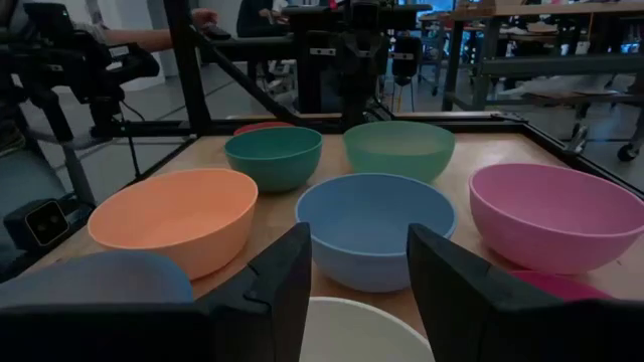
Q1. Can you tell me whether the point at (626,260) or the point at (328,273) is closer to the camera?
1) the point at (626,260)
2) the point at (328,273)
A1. 2) the point at (328,273)

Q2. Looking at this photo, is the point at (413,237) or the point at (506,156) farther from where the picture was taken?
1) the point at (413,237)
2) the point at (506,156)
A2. 2) the point at (506,156)

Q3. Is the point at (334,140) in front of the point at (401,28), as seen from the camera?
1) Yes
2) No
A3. 2) No

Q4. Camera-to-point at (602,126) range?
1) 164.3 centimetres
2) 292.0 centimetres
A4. 2) 292.0 centimetres

